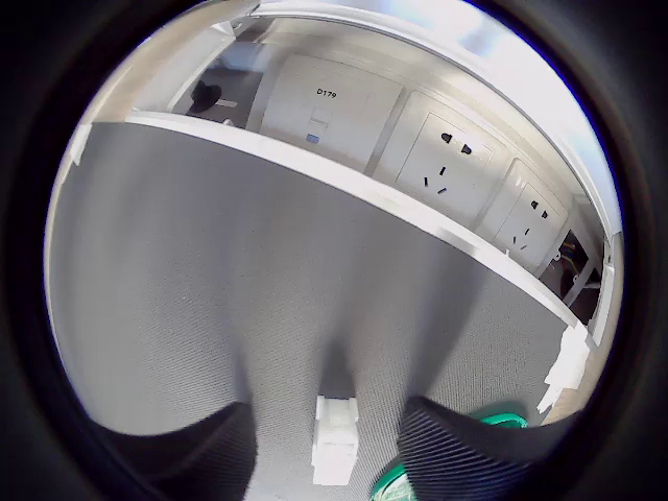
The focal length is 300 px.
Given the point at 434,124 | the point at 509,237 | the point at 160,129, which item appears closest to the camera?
the point at 160,129

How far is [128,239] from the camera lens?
75 millimetres

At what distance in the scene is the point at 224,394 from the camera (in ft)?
0.251

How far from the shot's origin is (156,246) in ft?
0.248

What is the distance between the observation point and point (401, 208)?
7.7cm

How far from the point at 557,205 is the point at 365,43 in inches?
7.78

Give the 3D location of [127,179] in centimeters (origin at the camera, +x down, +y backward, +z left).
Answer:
(-3.0, -7.5, 8.0)

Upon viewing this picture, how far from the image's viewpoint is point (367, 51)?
0.146m

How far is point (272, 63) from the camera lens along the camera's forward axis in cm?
16.0

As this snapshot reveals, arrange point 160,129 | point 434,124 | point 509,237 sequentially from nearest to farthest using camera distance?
point 160,129 < point 434,124 < point 509,237

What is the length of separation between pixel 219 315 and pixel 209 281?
10 millimetres

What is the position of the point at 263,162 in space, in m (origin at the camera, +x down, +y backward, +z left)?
(-0.027, -0.077, 0.020)

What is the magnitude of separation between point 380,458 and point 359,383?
1.48 inches

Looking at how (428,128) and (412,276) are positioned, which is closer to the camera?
(412,276)

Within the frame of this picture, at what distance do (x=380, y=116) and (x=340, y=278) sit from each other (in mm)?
138

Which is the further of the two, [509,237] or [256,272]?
[509,237]

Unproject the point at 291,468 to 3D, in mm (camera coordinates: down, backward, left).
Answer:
(78, -77, 17)

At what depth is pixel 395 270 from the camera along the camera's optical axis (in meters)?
0.078

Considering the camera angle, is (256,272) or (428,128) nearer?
(256,272)

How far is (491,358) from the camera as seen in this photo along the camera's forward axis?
79mm

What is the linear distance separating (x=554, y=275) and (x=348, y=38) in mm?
274

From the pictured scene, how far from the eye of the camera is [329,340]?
77 mm

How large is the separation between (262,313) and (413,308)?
4.1 cm
